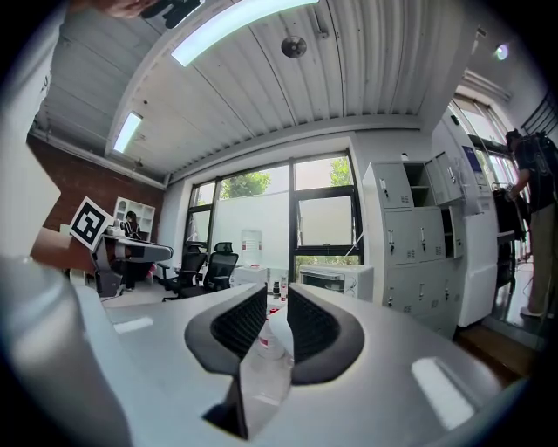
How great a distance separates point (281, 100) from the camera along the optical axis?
1381 millimetres

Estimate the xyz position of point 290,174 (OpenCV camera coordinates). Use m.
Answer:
(0.252, -0.717, 2.055)

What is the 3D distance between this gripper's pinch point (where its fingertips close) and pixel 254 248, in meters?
1.45

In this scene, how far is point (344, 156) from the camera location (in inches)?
72.50

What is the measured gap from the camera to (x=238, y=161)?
2262 mm

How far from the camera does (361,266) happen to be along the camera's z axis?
0.69 m

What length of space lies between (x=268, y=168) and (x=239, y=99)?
4.000 ft

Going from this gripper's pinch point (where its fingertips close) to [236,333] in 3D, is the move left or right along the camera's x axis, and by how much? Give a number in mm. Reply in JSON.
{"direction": "left", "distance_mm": 18}

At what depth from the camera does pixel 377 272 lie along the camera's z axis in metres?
0.92

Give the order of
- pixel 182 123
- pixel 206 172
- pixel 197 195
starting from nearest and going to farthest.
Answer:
pixel 182 123
pixel 206 172
pixel 197 195

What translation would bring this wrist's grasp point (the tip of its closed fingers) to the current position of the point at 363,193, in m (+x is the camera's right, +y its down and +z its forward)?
(1.024, -0.347, 1.244)

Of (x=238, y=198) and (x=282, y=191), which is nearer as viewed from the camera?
(x=282, y=191)

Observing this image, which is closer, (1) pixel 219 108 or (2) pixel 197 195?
(1) pixel 219 108

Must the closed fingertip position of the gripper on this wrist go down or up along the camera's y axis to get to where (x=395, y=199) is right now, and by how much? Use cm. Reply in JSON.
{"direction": "up", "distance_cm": 21.2}

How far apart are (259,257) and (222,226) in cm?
130.5

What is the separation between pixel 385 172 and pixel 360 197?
60.3 centimetres

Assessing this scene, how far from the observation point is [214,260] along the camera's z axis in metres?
1.94

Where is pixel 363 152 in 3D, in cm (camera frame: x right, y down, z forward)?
(115.2, -86.9, 143.8)

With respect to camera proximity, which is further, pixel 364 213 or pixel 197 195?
pixel 197 195

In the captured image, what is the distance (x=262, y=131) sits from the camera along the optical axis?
75.73 inches

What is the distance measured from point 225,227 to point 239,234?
0.38 metres

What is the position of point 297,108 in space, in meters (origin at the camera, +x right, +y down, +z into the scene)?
(0.312, -1.508, 1.493)

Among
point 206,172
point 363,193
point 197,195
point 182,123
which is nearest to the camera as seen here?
point 363,193

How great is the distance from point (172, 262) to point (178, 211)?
1.20m

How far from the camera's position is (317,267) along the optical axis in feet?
2.54

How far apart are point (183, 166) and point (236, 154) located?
1.64m

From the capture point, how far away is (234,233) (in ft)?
7.67
